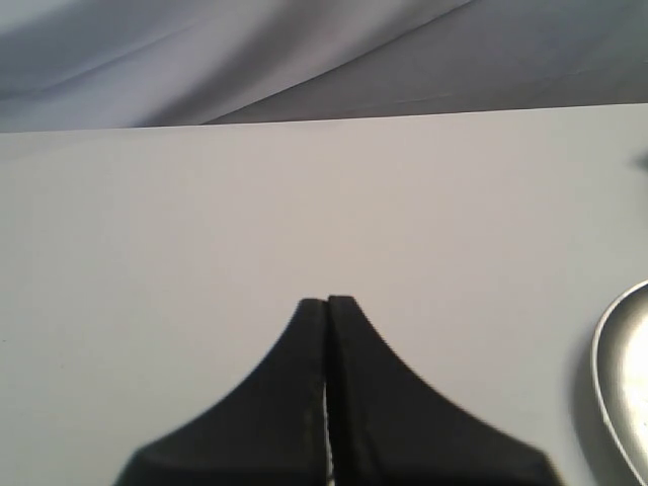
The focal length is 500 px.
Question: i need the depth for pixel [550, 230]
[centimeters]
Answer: Somewhere near 44.3 cm.

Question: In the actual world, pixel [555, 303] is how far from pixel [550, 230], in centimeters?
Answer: Around 9.5 cm.

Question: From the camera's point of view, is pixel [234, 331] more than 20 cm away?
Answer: yes

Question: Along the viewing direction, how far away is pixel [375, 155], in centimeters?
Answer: Approximately 58.9 cm.

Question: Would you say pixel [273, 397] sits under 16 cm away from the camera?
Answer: yes

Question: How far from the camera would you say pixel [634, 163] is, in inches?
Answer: That's 20.7 in.

